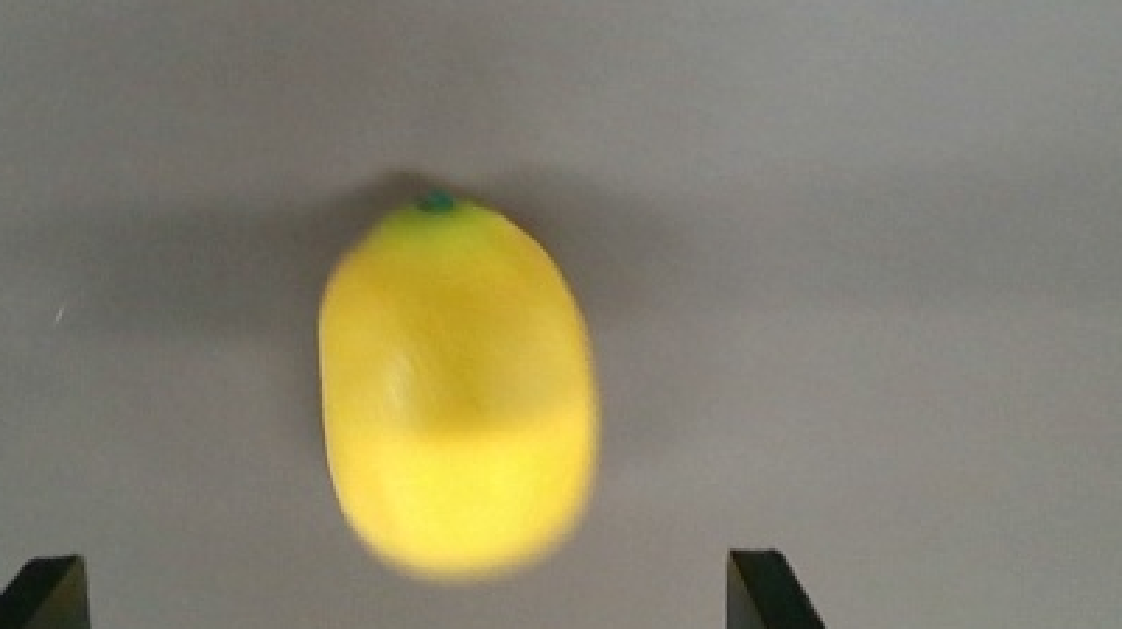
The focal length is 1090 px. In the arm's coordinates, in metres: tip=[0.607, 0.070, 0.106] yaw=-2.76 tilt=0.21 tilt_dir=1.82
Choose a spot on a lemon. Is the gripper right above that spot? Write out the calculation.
Lemon: at (451, 328)
Spot straight below the gripper: (431, 377)
Error right in the image ≈ 0.005 m
Error up in the image ≈ 0.009 m
Image right, in the arm's axes = (cos(yaw), sin(yaw)) = (cos(-2.76), sin(-2.76)) = (-0.928, -0.372)
Image up, in the arm's axes = (-sin(yaw), cos(yaw)) = (0.372, -0.928)
Move = error right * image right + error up * image up = 0.005 * (-0.928, -0.372) + 0.009 * (0.372, -0.928) = (-0.001, -0.010) m
Target = tip + move = (0.607, 0.070) + (-0.001, -0.010) = (0.606, 0.060) m
Distance to move = sqrt((-0.001)^2 + (-0.010)^2) = 0.010 m
Lined up (within 0.02 m)? 0.010 < 0.02, so yes
